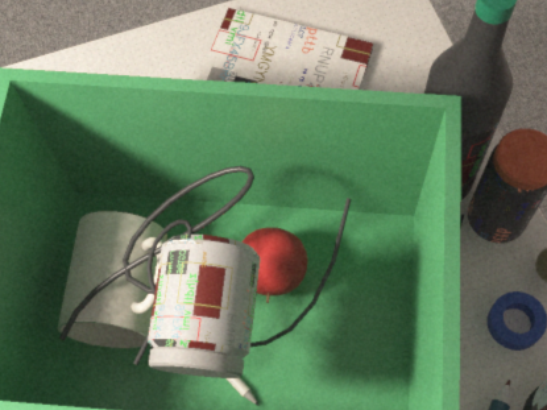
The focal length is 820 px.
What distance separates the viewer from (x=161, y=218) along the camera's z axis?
35.27 inches

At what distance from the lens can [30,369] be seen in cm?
80.8

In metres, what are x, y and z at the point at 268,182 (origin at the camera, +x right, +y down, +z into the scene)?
(-0.005, -0.023, 0.847)

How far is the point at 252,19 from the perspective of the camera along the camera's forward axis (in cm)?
99.5

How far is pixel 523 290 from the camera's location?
2.783ft

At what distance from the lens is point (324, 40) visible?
97.8 cm

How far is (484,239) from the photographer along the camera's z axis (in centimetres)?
86.8

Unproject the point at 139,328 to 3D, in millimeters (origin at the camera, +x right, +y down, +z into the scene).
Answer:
(-127, 117, 771)

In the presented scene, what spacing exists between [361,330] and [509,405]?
0.535ft

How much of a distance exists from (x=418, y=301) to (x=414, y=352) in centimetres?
5.0

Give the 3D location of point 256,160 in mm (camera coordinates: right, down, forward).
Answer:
(-17, -44, 806)

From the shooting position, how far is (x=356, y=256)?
34.19 inches

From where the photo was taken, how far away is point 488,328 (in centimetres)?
83.1

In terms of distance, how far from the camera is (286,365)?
820 mm
